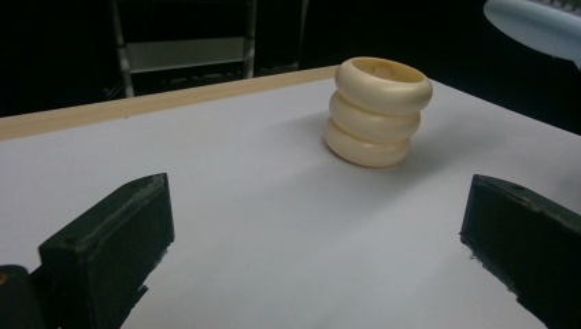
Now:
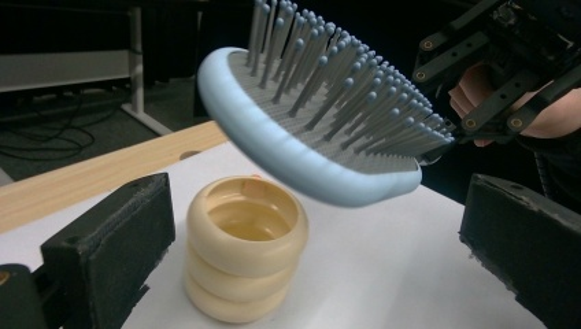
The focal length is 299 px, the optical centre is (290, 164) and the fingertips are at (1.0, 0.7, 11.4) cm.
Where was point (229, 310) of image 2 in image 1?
[349, 144]
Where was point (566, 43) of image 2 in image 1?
out of view
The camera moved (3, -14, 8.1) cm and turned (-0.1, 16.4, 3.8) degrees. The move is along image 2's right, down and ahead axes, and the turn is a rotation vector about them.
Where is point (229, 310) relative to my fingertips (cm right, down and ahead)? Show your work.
Match in image 1: (349, 144)
Lens distortion: small
With the camera's turn undone = (349, 144) rotated by (0.1, -16.4, -3.8) degrees = (261, 143)
Shift in y = 143 - 310 = -167 px
Pixels from centre = 143 - 164 = -21 px
Depth = (focal length * move down - pixels from centre * move ahead) / shift = (299 * (-14) - (-21) * 8.1) / (-167) = (-4186 - (-170.1)) / (-167) = -4015.9 / (-167) = 24.0 cm
Right of the camera: about -5.0 cm
Down from the camera: about 11.9 cm
From the fingertips = (right, down, depth) - fingertips = (-5.0, 11.9, 24.0) - (1.0, 0.7, 11.4) = (-6.0, 11.2, 12.6) cm
Would closing now pinch that exact spot? no
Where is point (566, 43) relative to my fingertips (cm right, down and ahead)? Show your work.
Match in image 1: out of view, so can't triangulate
Depth: about 15.8 cm
Right of the camera: about 14.7 cm
Down from the camera: about -6.5 cm
From the fingertips = (right, down, depth) - fingertips = (14.7, -6.5, 15.8) - (1.0, 0.7, 11.4) = (13.7, -7.2, 4.4) cm
Would closing now pinch that exact spot? no
